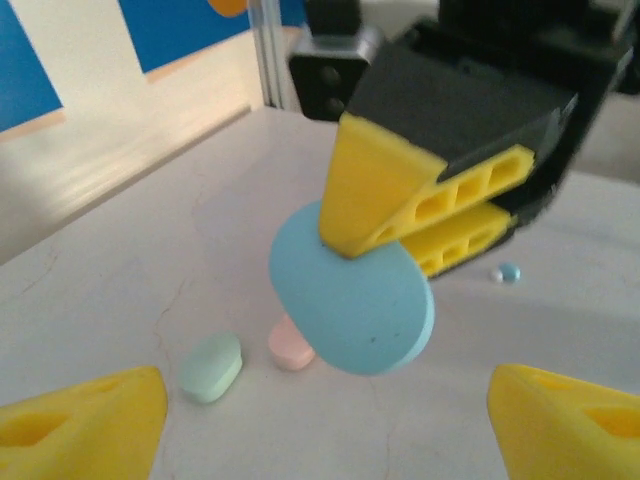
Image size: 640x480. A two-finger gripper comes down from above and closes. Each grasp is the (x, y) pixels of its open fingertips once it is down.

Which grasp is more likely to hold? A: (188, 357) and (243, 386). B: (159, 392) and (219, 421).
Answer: A

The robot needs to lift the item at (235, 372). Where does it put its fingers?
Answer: [[204, 332], [233, 418]]

